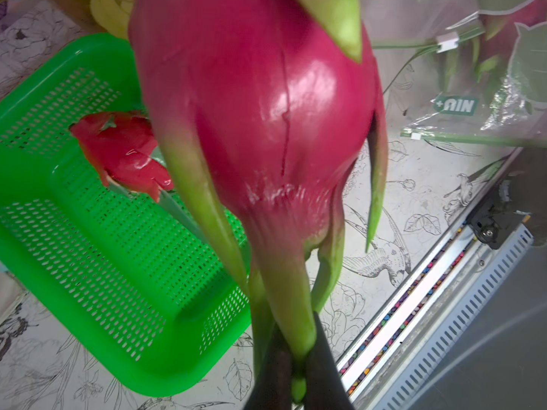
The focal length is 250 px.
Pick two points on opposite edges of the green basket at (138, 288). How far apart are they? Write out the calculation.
Physical span ≈ 37.4 cm
Edge pixels: (11, 93), (232, 343)
Span in the image = √((232 − 11)² + (343 − 93)²) = 334 px
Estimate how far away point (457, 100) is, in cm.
37.5
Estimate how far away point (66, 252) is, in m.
0.333
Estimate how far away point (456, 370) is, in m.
0.434
